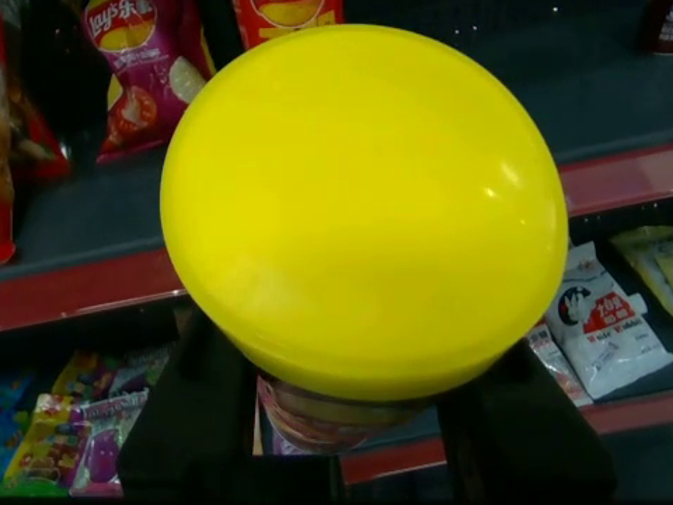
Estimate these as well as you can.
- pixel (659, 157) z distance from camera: 328 mm
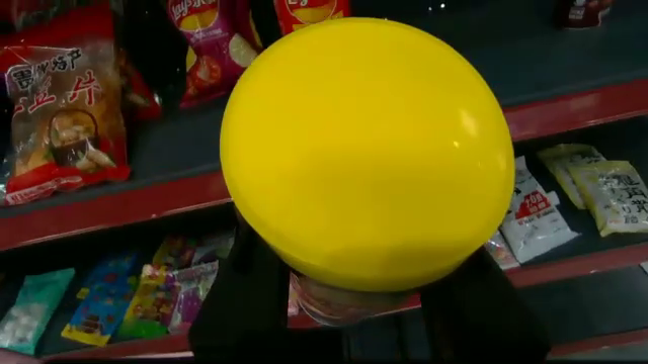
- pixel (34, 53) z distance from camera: 434 mm
